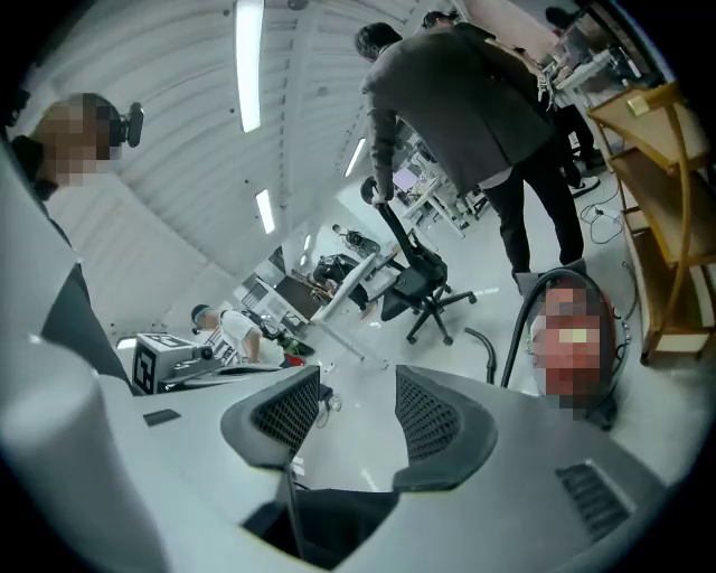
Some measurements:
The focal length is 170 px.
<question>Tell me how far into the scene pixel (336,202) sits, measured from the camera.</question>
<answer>442 cm.</answer>
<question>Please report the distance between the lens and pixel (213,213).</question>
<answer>201 cm.</answer>
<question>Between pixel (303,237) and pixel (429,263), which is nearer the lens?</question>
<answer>Pixel (429,263).</answer>
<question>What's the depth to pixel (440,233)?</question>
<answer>282 cm.</answer>
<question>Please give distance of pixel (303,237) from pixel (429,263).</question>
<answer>480 cm.</answer>
